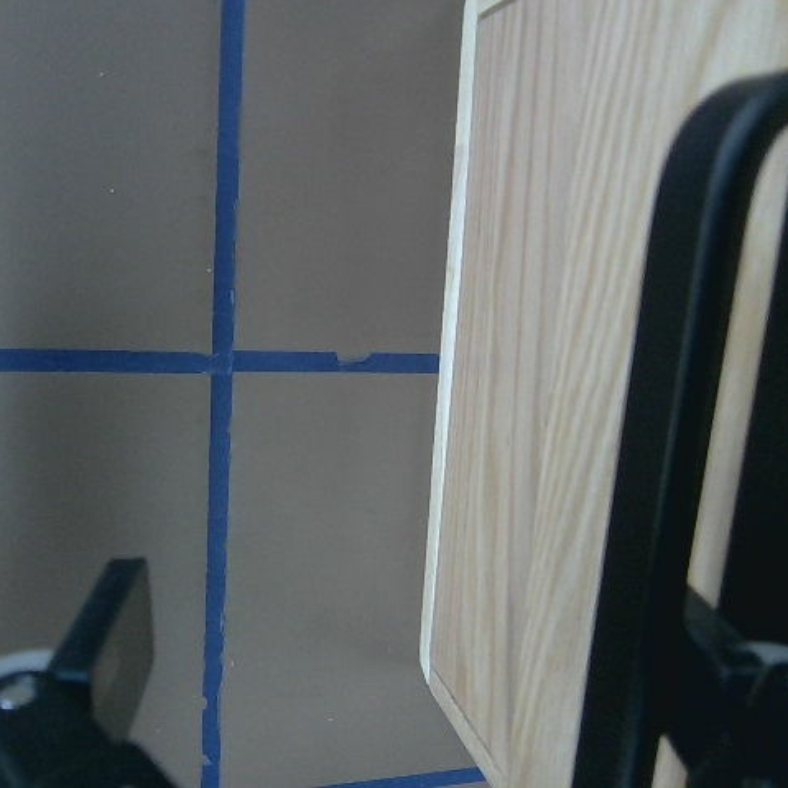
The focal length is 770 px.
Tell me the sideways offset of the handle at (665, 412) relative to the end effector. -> From here, 3.7 centimeters to the right.
